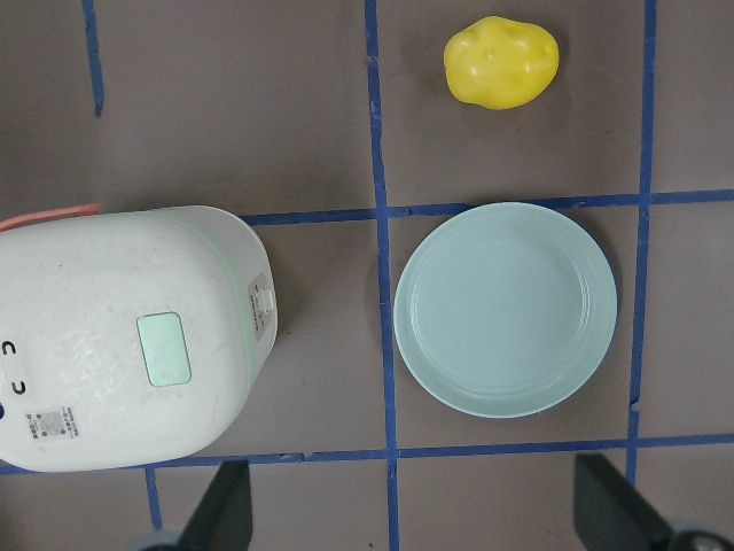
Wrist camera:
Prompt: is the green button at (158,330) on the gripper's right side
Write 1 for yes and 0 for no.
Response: 0

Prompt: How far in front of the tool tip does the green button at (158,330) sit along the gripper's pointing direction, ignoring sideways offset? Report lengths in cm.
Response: 16.0 cm

